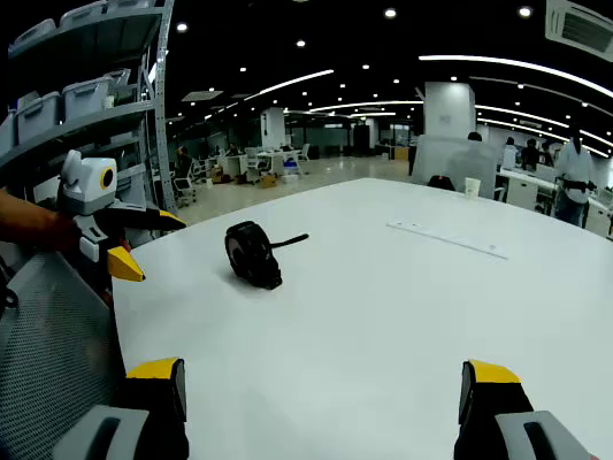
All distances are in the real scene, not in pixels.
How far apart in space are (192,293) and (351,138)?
597.1 centimetres

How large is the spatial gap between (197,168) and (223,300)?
6.065 meters

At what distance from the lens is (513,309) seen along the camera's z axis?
231 mm

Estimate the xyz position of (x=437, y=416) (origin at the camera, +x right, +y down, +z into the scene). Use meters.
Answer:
(0.105, 0.153, 0.134)

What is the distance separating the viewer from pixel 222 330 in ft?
0.860

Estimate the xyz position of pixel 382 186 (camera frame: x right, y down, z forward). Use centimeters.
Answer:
(32.0, -18.7, 99.0)

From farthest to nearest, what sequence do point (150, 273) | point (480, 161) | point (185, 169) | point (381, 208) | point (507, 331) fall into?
point (185, 169)
point (480, 161)
point (381, 208)
point (150, 273)
point (507, 331)

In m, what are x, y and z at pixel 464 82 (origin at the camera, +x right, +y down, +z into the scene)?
(3.151, -3.156, 3.564)

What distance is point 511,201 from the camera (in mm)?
2522

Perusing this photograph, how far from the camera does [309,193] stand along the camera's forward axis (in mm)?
907

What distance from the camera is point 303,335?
0.820ft

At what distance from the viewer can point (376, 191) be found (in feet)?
2.971

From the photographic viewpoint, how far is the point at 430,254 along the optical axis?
403 millimetres

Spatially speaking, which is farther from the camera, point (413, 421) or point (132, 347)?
point (132, 347)

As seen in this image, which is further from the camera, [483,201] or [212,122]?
[212,122]

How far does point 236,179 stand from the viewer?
5216mm

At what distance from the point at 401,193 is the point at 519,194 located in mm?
3031

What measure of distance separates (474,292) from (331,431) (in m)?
0.275

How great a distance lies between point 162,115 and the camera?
0.845 m

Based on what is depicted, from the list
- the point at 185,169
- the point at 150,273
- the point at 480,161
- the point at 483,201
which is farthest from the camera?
the point at 185,169

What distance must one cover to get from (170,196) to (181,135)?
5.738 metres

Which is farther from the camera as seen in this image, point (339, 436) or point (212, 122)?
point (212, 122)

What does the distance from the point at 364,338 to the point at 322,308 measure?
71 mm
